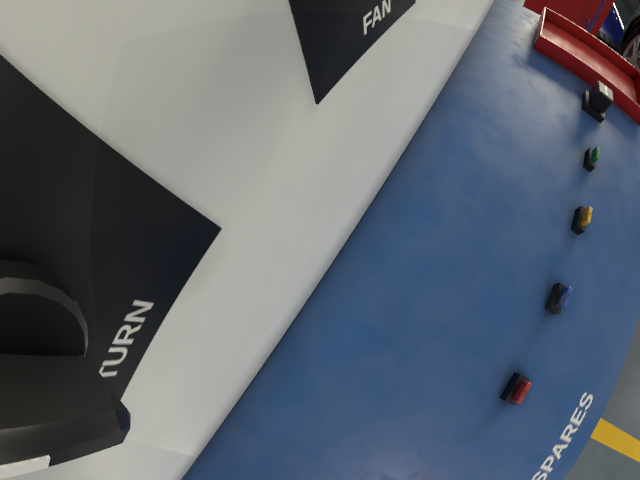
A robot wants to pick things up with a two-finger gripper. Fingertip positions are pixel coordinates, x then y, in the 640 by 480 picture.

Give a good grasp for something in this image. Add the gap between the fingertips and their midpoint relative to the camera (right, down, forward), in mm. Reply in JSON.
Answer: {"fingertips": [[500, 380], [527, 396]], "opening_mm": 35, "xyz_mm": [166, 127, 188]}

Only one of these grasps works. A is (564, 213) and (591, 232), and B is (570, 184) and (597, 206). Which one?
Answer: A

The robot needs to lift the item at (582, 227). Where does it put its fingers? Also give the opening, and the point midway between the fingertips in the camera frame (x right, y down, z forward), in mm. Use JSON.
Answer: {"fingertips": [[568, 211], [590, 229]], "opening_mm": 35, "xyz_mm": [265, -20, 214]}

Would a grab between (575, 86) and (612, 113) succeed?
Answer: Yes

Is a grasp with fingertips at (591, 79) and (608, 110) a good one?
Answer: No

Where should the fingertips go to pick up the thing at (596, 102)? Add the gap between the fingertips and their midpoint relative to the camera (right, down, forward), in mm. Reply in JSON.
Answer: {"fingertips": [[581, 89], [609, 119]], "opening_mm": 57, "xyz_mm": [375, -185, 237]}

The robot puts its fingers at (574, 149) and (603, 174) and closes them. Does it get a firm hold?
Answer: Yes

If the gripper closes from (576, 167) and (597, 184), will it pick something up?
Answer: No

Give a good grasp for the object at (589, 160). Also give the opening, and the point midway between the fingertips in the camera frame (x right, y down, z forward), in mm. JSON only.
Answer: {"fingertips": [[579, 151], [599, 167]], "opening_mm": 34, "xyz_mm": [315, -94, 228]}

